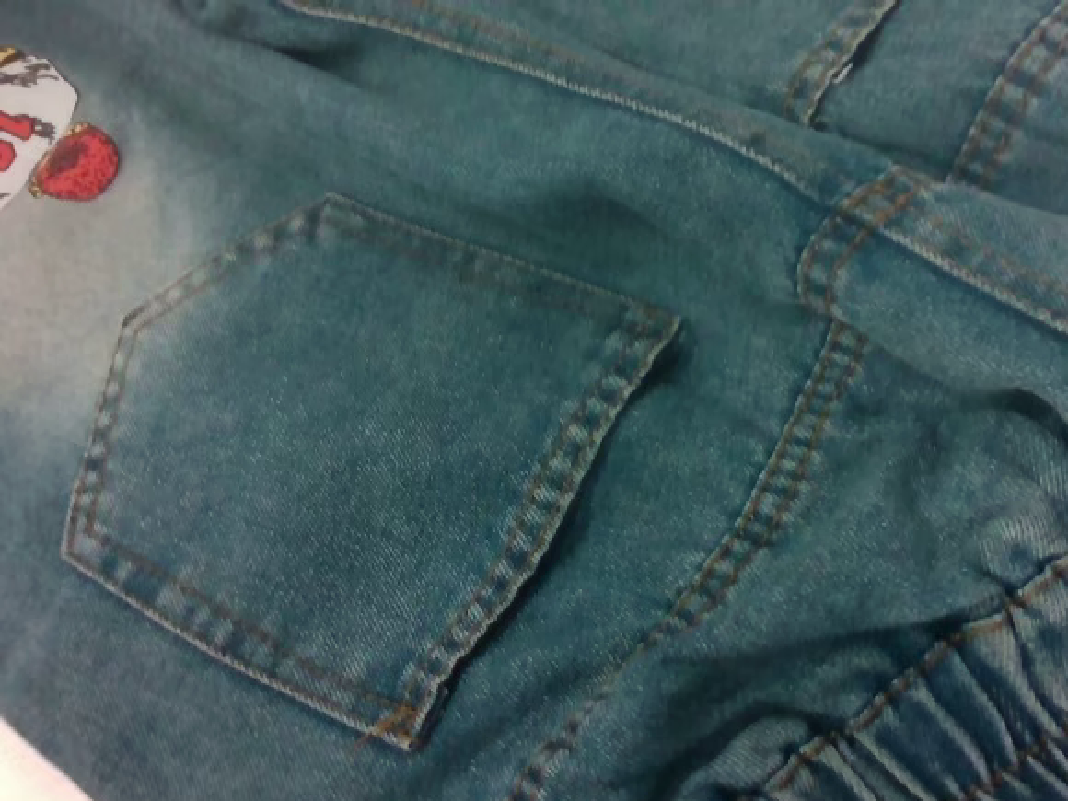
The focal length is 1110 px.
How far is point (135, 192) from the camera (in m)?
0.309
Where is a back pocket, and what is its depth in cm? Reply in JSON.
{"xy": [350, 461], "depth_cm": 25.7}
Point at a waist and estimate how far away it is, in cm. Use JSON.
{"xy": [958, 755], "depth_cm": 19.6}
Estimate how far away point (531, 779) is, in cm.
21.5
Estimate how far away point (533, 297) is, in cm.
25.9
